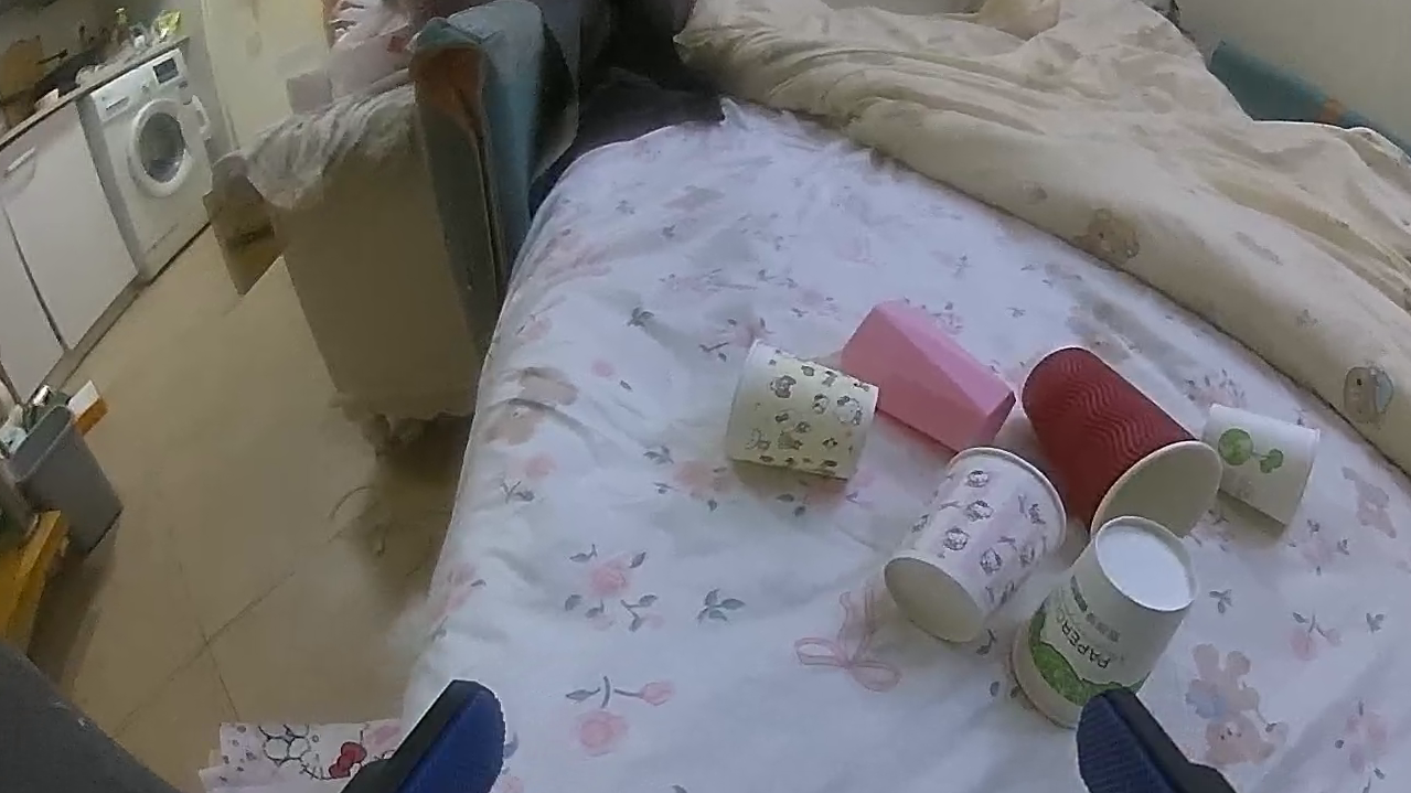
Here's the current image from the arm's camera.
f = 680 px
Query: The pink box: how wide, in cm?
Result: 5.8
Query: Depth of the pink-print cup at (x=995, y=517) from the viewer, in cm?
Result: 29.1
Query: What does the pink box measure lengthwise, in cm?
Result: 10.4
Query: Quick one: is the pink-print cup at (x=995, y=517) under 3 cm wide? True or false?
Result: false
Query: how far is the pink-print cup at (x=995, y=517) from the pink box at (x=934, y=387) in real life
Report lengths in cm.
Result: 11.4
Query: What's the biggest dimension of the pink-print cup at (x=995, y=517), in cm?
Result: 9.1
